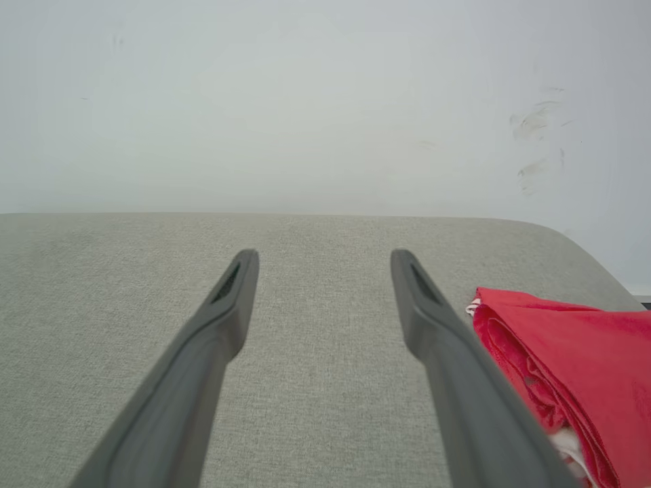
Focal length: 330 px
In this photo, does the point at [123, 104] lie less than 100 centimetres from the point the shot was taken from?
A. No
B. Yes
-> B
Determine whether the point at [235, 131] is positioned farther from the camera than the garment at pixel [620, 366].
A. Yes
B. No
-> A
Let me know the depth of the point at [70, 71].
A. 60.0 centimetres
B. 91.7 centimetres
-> A
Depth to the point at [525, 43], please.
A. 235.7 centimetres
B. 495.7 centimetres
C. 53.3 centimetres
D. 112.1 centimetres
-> C
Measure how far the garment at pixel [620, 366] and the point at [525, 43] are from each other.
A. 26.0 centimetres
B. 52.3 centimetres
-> B
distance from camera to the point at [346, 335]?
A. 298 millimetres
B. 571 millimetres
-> A
